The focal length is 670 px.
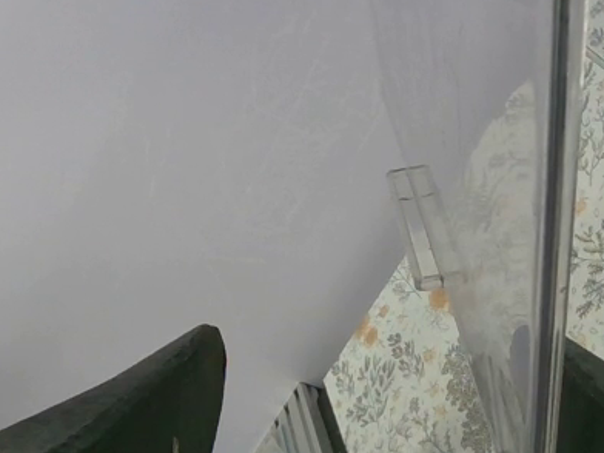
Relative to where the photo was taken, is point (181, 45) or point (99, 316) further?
point (99, 316)

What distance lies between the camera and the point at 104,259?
33.75 inches

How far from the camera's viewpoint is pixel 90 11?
0.743 meters

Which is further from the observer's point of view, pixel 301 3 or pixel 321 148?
pixel 321 148

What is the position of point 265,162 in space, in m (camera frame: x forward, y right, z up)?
(0.846, -0.042, 0.079)

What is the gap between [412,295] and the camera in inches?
32.17

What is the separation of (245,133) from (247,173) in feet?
0.168

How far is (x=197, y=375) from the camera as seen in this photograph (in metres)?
0.126

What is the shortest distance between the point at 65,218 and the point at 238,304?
0.798ft

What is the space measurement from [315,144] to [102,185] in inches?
10.20

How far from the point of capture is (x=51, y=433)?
0.285 feet

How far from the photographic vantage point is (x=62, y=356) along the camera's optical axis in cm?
90.1

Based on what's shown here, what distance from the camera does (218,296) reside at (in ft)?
2.980

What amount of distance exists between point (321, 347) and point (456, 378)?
0.328m

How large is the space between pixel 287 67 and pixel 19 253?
0.391 m

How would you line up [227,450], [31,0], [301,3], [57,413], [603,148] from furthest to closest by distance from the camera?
[227,450], [301,3], [31,0], [603,148], [57,413]

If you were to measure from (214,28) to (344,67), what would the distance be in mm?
157

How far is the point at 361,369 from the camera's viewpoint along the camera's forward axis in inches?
33.52

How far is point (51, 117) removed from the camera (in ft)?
2.562

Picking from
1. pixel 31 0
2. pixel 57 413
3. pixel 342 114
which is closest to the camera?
pixel 57 413

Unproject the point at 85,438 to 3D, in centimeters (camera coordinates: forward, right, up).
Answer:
(8.5, -2.6, -2.6)

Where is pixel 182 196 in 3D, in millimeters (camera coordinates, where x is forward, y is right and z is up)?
(844, -144, 36)
